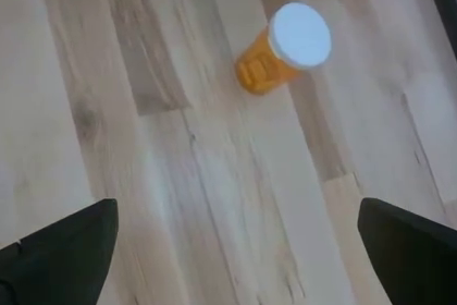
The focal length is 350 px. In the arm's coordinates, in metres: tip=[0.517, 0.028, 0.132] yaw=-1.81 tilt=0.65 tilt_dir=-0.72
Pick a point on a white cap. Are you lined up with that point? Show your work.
White cap: at (299, 31)
Going straight down, the gripper lands at: (153, 217)
Gap right in the image ≈ 0.082 m
Gap up in the image ≈ 0.121 m
Image right, in the arm's axes = (cos(yaw), sin(yaw)) = (cos(-1.81), sin(-1.81)) = (-0.237, -0.972)
Image up, in the arm's axes = (-sin(yaw), cos(yaw)) = (0.972, -0.237)
Move = gap right × image right + gap up × image up = 0.082 × (-0.237, -0.972) + 0.121 × (0.972, -0.237) = (0.098, -0.108) m
Target = tip + move = (0.517, 0.028) + (0.098, -0.108) = (0.615, -0.080) m
Distance to move = √(0.098² + (-0.108)²) = 0.146 m
Lined up (within 0.02 m)? 0.146 ≥ 0.02, so no
